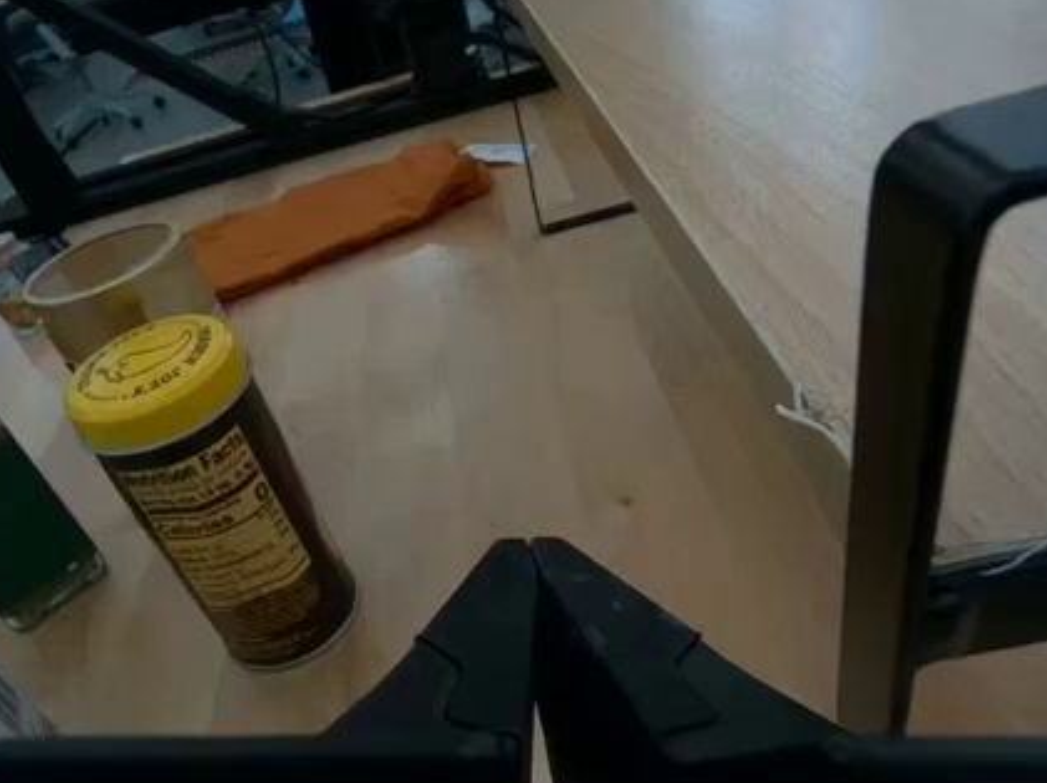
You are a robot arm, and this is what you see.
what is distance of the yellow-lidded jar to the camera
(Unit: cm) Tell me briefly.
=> It's about 20.7 cm away.
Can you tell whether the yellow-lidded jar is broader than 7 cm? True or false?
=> False
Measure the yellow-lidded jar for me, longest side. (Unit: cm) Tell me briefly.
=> It comes to about 11.7 cm.
